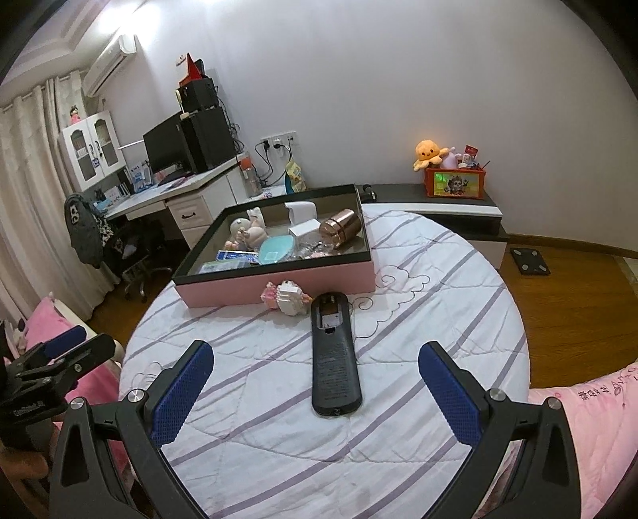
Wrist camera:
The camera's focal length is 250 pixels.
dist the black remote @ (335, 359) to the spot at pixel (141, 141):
2356 mm
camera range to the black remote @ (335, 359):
223 mm
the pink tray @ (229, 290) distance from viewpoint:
313 mm
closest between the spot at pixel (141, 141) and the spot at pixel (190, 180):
The spot at pixel (190, 180)
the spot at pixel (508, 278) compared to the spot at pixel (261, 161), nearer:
The spot at pixel (508, 278)
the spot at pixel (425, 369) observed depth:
98 mm
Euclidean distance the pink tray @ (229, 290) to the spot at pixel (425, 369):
270 mm
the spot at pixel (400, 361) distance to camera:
213 mm
